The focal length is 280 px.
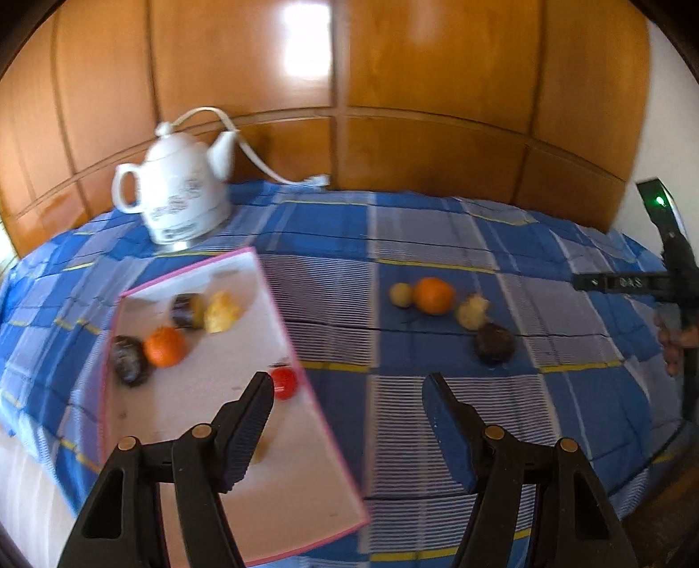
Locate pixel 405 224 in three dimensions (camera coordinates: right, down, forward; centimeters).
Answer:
(8.8, -9.3, 41.7)

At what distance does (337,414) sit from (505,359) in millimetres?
163

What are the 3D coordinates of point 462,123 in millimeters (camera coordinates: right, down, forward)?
(213, -310, 426)

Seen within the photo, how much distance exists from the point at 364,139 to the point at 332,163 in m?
0.079

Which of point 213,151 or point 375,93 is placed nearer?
point 213,151

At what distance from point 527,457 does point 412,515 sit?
5.15 inches

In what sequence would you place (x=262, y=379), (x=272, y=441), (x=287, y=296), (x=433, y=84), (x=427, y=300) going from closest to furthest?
(x=262, y=379)
(x=272, y=441)
(x=427, y=300)
(x=287, y=296)
(x=433, y=84)

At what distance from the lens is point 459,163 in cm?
48.0

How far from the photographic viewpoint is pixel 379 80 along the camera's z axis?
383mm

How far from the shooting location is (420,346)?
0.821 ft

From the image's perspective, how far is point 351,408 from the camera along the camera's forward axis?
0.201m

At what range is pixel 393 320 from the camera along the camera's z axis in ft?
0.902

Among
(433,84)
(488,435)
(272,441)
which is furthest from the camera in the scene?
(433,84)

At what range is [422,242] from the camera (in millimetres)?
382

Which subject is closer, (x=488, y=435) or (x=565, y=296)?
(x=488, y=435)

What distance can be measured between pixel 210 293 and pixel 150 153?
0.260 meters

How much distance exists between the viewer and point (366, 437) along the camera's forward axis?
182 millimetres

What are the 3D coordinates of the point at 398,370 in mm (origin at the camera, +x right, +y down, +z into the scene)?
(43, 75, 230)

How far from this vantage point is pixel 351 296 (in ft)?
0.976

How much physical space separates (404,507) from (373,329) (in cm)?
16.7

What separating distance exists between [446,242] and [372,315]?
185 mm

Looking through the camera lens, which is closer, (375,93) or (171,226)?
(171,226)

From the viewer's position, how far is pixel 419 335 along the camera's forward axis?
262 millimetres
